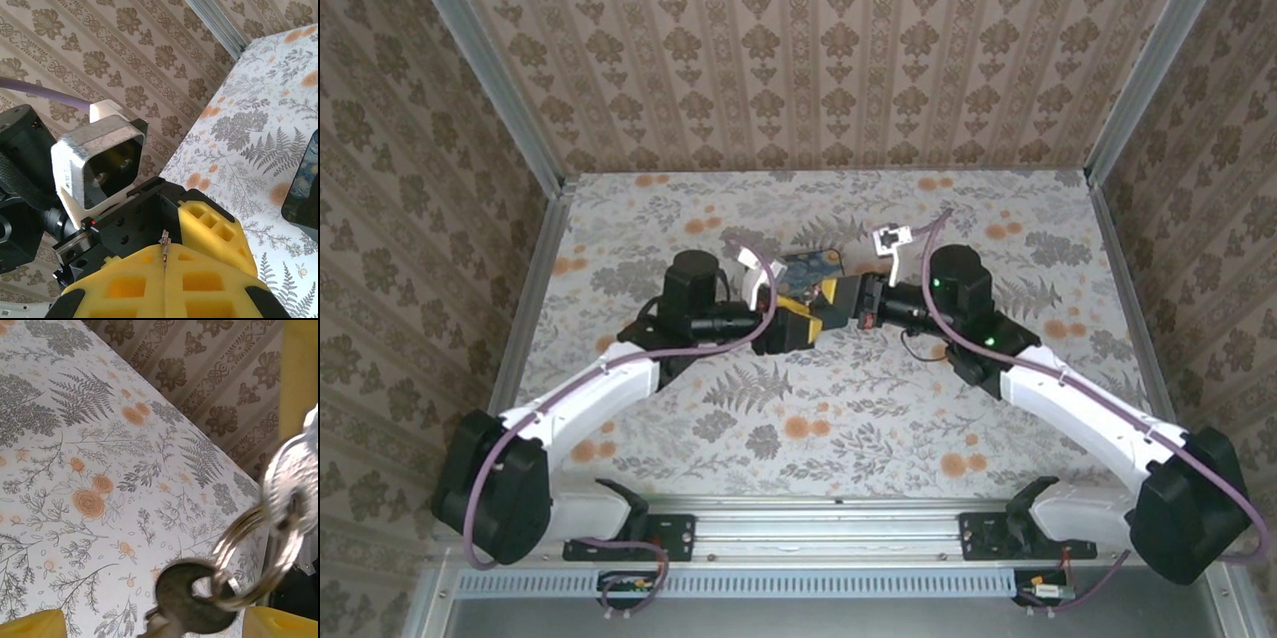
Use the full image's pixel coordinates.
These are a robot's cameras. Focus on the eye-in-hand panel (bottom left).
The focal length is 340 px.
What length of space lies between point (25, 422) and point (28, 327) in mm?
219

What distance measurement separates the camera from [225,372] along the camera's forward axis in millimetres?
669

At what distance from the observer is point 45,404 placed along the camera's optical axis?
0.451 metres

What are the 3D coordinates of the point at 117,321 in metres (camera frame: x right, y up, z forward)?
(-0.085, 0.315, 0.696)

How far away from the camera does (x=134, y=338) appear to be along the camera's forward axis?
0.700 m

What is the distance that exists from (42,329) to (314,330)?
572 millimetres

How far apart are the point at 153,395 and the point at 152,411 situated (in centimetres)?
5.8

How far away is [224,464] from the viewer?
2.121 ft

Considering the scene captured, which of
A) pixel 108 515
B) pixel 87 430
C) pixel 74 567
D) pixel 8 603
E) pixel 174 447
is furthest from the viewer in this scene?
pixel 174 447

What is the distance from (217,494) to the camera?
0.567 metres

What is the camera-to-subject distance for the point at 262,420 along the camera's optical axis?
2.248 feet

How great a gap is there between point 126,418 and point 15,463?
224 mm

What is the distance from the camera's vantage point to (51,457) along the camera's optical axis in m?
0.400

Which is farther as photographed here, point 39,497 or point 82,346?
point 82,346

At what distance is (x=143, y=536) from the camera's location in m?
0.410

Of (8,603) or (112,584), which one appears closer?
(8,603)

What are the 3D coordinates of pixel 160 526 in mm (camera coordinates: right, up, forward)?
(2, -61, 438)
